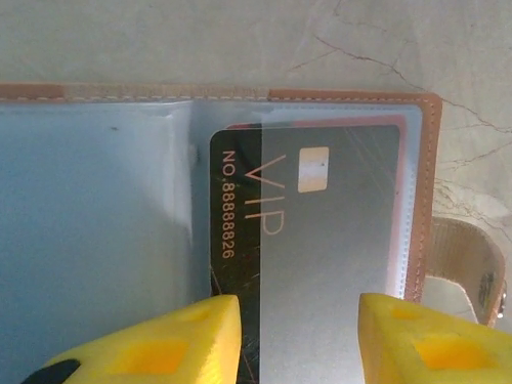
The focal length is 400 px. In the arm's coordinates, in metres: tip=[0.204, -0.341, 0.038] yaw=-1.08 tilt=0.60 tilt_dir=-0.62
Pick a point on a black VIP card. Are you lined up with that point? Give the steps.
Black VIP card: pixel (227, 213)
Where the gripper would land, going straight down: (279, 297)
Gap right in the picture: about -0.013 m
Gap up in the picture: about 0.025 m
Picture right, in the arm's axes = (cos(yaw), sin(yaw)) = (cos(-1.08), sin(-1.08)) = (0.471, -0.882)
Picture up, in the arm's axes = (-sin(yaw), cos(yaw)) = (0.882, 0.471)
Move = gap right * picture right + gap up * picture up = -0.013 * (0.471, -0.882) + 0.025 * (0.882, 0.471) = (0.016, 0.023) m
Goal = tip + move = (0.204, -0.341) + (0.016, 0.023) = (0.220, -0.318) m
Length of the move = sqrt(0.016^2 + 0.023^2) = 0.028 m
Lined up (within 0.02 m)? 0.028 >= 0.02, so no
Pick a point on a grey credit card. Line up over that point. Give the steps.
Grey credit card: pixel (322, 254)
Where the gripper would land, going straight down: (279, 297)
Gap right in the picture: about 0.013 m
Gap up in the picture: about 0.009 m
Picture right, in the arm's axes = (cos(yaw), sin(yaw)) = (cos(-1.08), sin(-1.08)) = (0.471, -0.882)
Picture up, in the arm's axes = (-sin(yaw), cos(yaw)) = (0.882, 0.471)
Move = gap right * picture right + gap up * picture up = 0.013 * (0.471, -0.882) + 0.009 * (0.882, 0.471) = (0.014, -0.007) m
Goal = tip + move = (0.204, -0.341) + (0.014, -0.007) = (0.218, -0.348) m
Length of the move = sqrt(0.014^2 + (-0.007)^2) = 0.016 m
Lined up before moving (within 0.02 m)? 0.016 < 0.02, so yes
